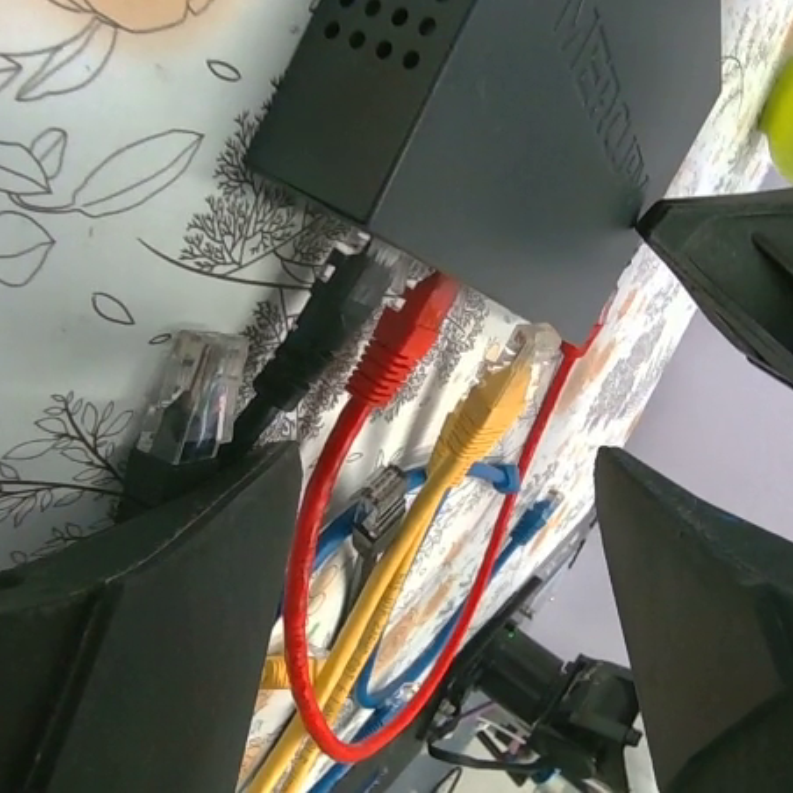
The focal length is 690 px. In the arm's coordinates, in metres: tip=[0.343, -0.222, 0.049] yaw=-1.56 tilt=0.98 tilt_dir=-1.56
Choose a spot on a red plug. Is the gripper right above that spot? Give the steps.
Red plug: at (406, 332)
Where the gripper would land: (330, 396)
Offset right in the image ≈ 0.010 m
Offset up in the image ≈ 0.023 m
Image right, in the arm's axes = (cos(yaw), sin(yaw)) = (cos(-1.56), sin(-1.56)) = (0.011, -1.000)
Image up, in the arm's axes = (-sin(yaw), cos(yaw)) = (1.000, 0.011)
Move = offset right × image right + offset up × image up = 0.010 × (0.011, -1.000) + 0.023 × (1.000, 0.011) = (0.023, -0.010) m
New position = tip + move = (0.343, -0.222) + (0.023, -0.010) = (0.366, -0.232) m
Length of the move = √(0.023² + (-0.010)²) = 0.025 m
Lined up (within 0.02 m)? 0.025 ≥ 0.02, so no
